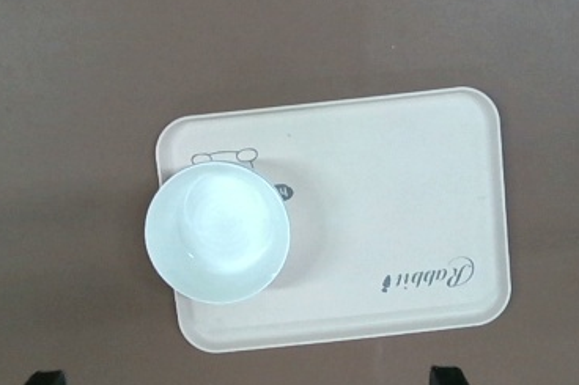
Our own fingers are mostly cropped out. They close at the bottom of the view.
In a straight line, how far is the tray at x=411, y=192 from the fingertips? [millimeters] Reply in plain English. Right now, the tray at x=411, y=192 is 405 mm from the gripper tips.
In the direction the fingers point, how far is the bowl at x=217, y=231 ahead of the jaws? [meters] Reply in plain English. For the fingertips to be even with the bowl at x=217, y=231, the arm must advance 0.373 m.
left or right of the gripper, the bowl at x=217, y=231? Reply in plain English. To center on the bowl at x=217, y=231, the arm must translate left.
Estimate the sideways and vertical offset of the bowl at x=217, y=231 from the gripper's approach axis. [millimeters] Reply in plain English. The in-plane displacement from the gripper axis to the bowl at x=217, y=231 amounts to 54 mm to the left and 43 mm down.
